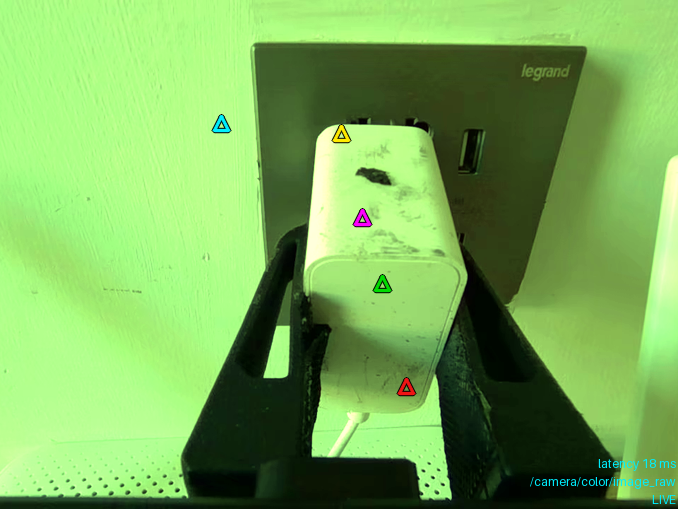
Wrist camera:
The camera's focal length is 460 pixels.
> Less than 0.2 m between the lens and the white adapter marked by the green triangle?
yes
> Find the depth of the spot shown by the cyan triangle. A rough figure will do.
The spot shown by the cyan triangle has a depth from the camera of 0.13 m.
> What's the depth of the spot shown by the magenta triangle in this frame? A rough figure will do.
The camera sees the spot shown by the magenta triangle at a depth of 0.09 m.
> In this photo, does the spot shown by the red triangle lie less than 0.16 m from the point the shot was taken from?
yes
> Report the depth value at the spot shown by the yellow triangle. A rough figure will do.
The image puts the spot shown by the yellow triangle at a depth of 0.12 m.
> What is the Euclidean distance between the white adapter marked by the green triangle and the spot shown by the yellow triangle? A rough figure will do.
The estimated distance from the spot shown by the yellow triangle to the white adapter marked by the green triangle is 0.05 m.
